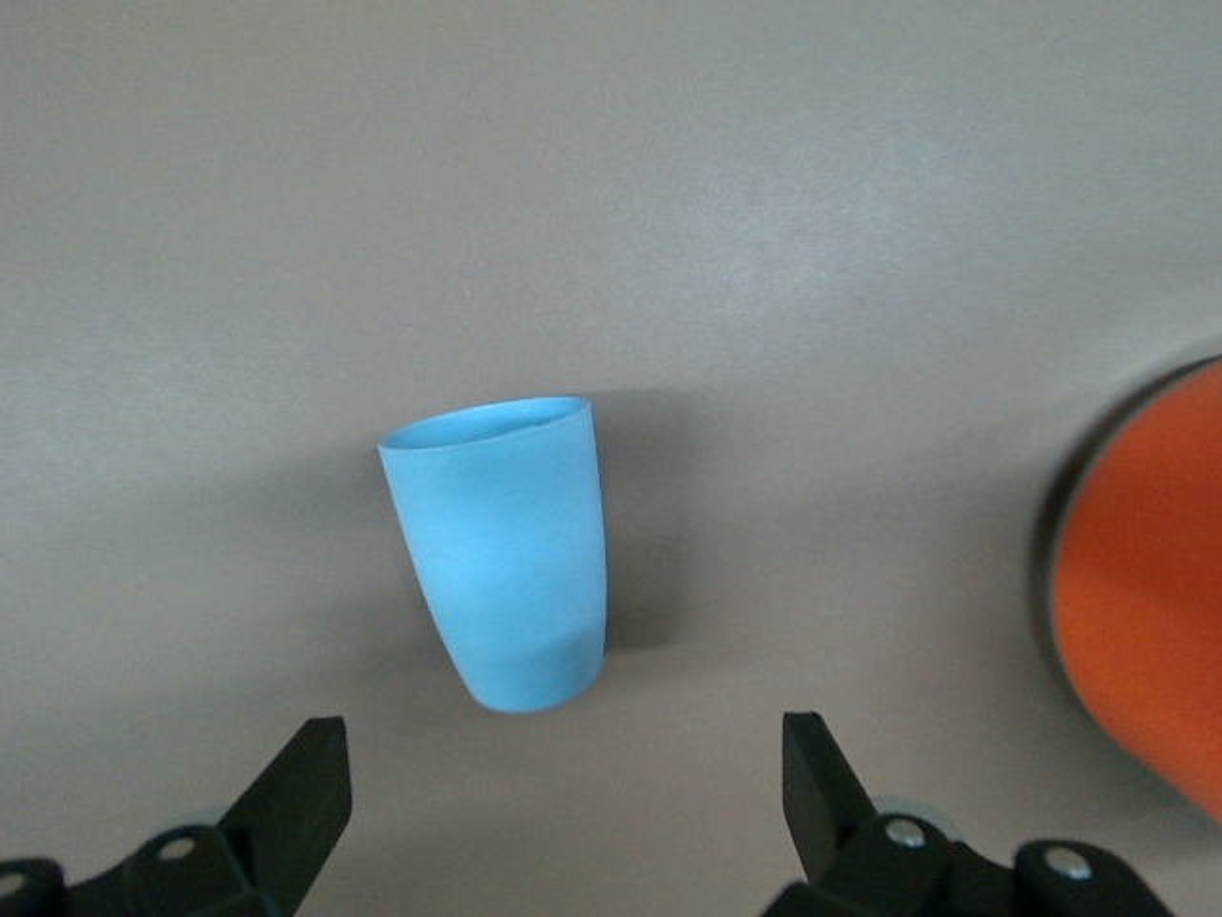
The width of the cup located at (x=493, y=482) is 2.7 in.
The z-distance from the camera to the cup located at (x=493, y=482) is 9.5 in.
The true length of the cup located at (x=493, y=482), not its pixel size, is 4.7 in.
